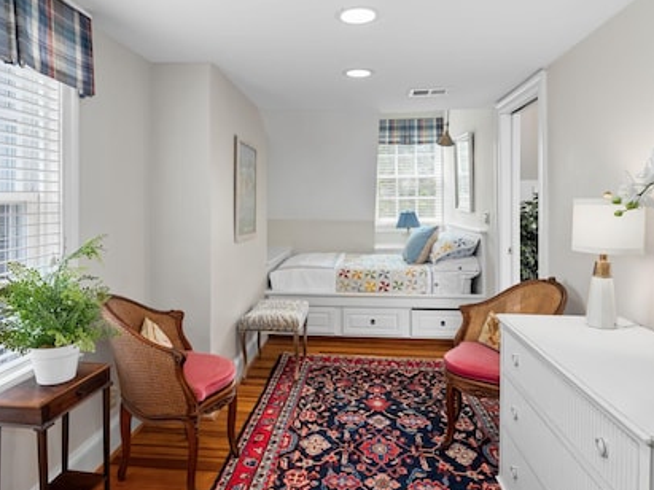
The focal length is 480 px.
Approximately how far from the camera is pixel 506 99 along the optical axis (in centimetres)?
397

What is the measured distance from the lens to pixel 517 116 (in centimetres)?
420

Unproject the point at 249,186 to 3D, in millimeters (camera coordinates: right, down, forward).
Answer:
(-664, -499, 3961)

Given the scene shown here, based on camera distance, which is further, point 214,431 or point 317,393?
point 317,393

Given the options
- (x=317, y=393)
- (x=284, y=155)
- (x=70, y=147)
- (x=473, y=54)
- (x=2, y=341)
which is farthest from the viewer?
(x=284, y=155)

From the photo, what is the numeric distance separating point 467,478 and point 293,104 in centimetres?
314

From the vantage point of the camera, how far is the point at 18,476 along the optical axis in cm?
196

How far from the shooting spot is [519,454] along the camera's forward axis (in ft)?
6.62

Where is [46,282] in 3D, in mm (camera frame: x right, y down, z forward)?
(-1038, 134, 1735)

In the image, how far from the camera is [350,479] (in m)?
2.47

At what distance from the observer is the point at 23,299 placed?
64.0 inches

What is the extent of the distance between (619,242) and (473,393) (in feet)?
3.68

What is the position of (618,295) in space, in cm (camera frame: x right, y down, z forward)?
(138, 23, 235)

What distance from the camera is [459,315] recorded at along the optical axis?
15.5 ft

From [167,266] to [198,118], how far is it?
97 centimetres

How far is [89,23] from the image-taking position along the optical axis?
214 cm

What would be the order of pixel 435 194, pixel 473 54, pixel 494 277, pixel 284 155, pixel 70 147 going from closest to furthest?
pixel 70 147 → pixel 473 54 → pixel 494 277 → pixel 284 155 → pixel 435 194

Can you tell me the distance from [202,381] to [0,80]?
161cm

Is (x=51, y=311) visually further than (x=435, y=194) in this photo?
No

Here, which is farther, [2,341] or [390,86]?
[390,86]

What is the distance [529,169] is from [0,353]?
191 inches

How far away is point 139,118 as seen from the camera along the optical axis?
2.82 meters

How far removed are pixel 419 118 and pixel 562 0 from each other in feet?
14.5
